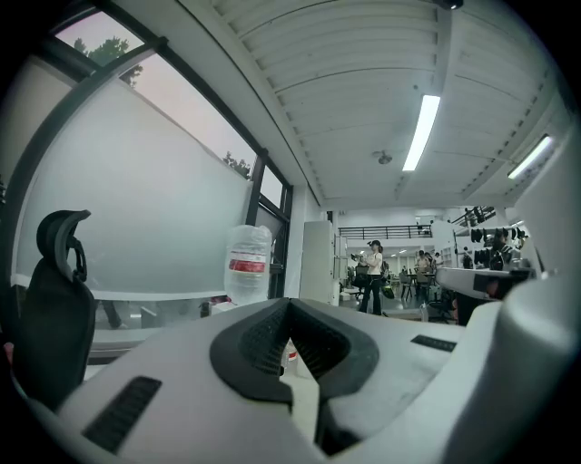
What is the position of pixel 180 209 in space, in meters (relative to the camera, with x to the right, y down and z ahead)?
(-0.768, -0.156, 0.818)

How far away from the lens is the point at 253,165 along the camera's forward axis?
5.303 feet

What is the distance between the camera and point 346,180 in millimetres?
2608

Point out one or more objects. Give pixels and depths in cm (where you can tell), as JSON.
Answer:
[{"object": "frosted glass wall", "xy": [154, 198]}, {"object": "red label", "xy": [247, 263], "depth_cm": 69.5}]

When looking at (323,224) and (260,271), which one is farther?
(323,224)

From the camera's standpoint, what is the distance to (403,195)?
8.422ft

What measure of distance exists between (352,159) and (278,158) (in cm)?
123.5

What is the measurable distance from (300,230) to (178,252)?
5.596 ft

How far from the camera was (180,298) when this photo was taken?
2.573 feet

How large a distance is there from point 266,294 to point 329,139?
2.08 m

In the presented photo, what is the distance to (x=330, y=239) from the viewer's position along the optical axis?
6.672 feet

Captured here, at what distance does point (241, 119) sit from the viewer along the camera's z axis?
4.079 feet

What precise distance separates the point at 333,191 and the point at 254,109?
2.40 m

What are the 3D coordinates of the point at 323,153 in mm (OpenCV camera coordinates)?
(558, -1266, 2007)

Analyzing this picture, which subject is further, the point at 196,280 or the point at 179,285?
the point at 196,280

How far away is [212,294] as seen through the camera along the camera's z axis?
105.0 centimetres

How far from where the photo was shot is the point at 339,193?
3.10 metres

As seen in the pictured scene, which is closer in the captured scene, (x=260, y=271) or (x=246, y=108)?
(x=260, y=271)
